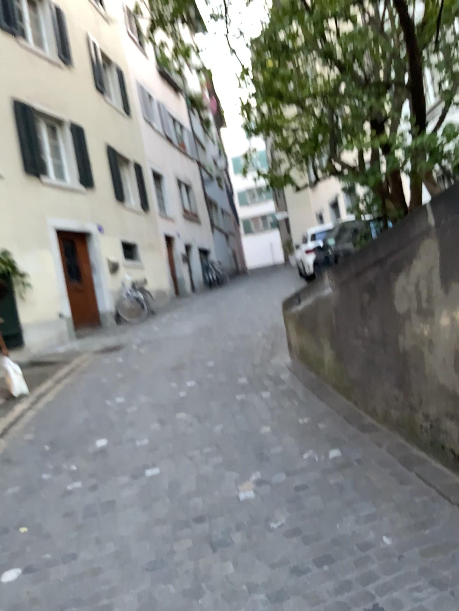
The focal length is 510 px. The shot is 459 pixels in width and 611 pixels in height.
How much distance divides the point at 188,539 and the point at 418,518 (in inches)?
44.5

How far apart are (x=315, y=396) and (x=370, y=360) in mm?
826

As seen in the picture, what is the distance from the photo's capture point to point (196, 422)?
424cm

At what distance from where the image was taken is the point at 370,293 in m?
3.50

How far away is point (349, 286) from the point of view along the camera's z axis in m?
3.91

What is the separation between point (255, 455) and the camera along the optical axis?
134 inches

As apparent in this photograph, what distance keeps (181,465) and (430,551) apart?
1732 mm

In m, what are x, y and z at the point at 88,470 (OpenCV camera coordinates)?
(-1.00, 1.23, 3.67)

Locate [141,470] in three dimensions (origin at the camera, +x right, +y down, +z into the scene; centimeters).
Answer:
(-59, 117, 349)

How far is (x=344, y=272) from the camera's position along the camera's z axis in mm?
4062

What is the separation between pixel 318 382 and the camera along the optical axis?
14.9 ft

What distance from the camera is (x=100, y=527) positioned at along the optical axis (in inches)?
114

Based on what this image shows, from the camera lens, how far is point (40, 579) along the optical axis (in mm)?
2506

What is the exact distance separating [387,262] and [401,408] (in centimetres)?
92

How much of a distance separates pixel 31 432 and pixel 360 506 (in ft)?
10.9

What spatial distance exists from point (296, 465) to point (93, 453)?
1674mm

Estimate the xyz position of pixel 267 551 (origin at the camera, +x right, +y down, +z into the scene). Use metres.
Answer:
(0.18, 1.17, 2.38)

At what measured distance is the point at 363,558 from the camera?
2.20 meters
